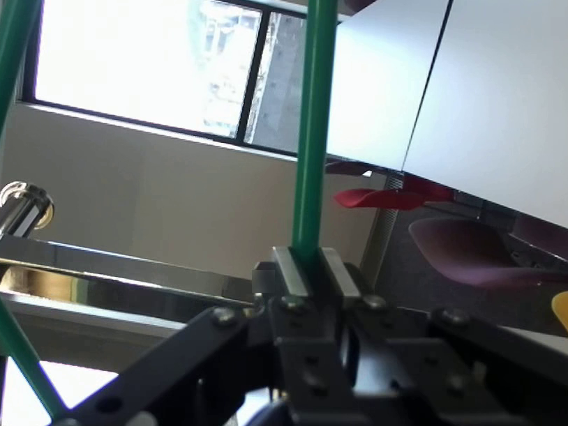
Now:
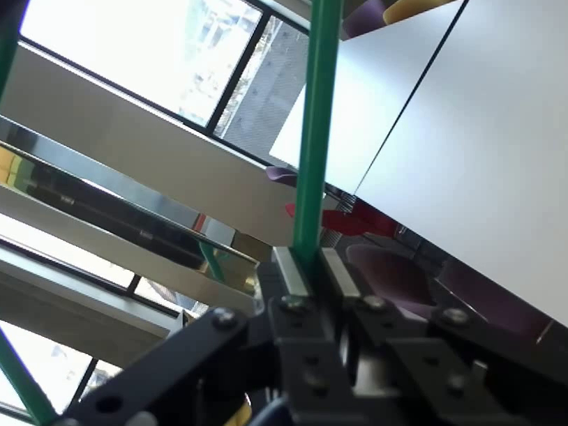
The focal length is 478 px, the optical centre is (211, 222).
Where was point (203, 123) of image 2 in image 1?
[231, 130]
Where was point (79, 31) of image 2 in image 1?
[94, 80]
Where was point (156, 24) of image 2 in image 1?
[162, 53]
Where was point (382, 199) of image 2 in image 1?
[431, 168]
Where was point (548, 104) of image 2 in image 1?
out of view
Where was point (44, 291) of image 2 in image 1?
[122, 331]
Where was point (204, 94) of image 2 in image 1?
[224, 100]
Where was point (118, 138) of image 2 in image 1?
[154, 170]
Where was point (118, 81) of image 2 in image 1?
[141, 116]
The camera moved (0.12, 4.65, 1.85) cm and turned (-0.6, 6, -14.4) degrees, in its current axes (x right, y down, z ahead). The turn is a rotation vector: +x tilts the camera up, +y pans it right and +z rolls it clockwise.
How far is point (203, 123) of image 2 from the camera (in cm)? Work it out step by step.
Match in image 1: (231, 130)
Lens distortion: small
Corrected for the turn = (231, 130) rotated by (0.6, -6, 14.4) degrees = (204, 127)
Disparity in y = 127 − 123 = 4 px, too small to triangulate
Estimated depth ≈ 341.6 cm
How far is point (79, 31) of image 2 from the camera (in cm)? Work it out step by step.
Match in image 1: (94, 80)
Lens distortion: small
Corrected for the turn = (94, 80) rotated by (0.6, -6, 14.4) degrees = (81, 39)
Disparity in y = 39 − 31 = 8 px, too small to triangulate
Estimated depth ≈ 321.1 cm
